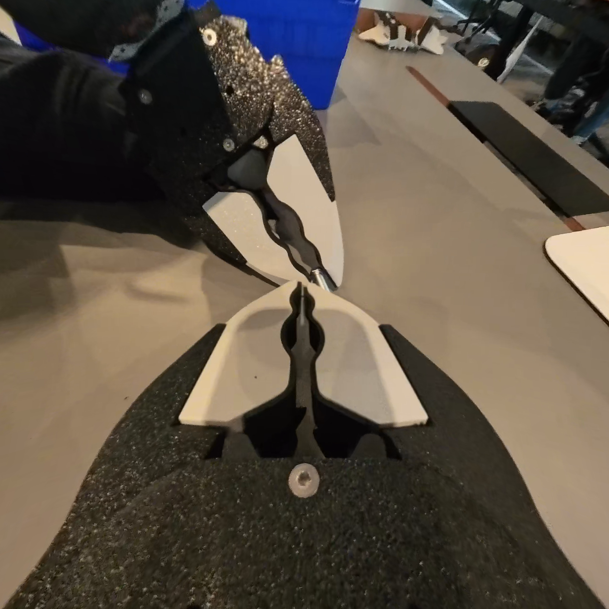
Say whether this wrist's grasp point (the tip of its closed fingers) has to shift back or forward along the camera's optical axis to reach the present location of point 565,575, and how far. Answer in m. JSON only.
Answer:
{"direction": "back", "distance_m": 0.102}

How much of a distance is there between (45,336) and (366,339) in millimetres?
181

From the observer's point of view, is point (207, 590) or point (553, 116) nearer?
point (207, 590)

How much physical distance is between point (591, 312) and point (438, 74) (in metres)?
0.475

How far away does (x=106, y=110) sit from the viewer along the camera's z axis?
0.157 metres

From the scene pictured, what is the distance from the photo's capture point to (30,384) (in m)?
0.134

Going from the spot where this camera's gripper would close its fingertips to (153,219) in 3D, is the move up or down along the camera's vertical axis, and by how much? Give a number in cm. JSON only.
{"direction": "up", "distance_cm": 5.7}

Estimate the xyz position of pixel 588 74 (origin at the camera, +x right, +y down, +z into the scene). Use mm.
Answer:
(1661, -1346, 1494)

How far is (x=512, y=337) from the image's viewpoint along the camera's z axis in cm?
19.5

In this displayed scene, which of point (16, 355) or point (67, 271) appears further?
point (67, 271)

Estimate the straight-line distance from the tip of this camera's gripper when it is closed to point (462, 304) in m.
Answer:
0.141

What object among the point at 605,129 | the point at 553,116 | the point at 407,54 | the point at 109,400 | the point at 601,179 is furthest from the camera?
the point at 605,129

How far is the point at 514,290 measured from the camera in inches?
8.61

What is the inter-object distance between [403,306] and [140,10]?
192 mm

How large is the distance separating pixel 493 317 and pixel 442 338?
0.177 feet

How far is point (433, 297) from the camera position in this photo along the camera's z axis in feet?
0.664

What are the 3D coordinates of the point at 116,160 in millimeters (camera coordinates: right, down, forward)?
(-127, -97, 173)

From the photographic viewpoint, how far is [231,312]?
0.563 ft

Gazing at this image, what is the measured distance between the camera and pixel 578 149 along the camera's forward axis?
379 millimetres

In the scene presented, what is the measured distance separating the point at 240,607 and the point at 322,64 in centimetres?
39.0

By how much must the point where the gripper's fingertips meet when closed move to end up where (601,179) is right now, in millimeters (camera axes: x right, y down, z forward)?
(398, -157, 199)

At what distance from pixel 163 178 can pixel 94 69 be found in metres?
0.092

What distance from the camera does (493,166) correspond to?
0.318 metres

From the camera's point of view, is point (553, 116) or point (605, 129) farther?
point (605, 129)

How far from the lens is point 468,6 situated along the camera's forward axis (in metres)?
3.641

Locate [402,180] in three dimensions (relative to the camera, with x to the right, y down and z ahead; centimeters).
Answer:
(10.5, -13.3, 27.6)

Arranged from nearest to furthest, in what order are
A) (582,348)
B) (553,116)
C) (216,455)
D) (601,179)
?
(216,455) < (582,348) < (601,179) < (553,116)
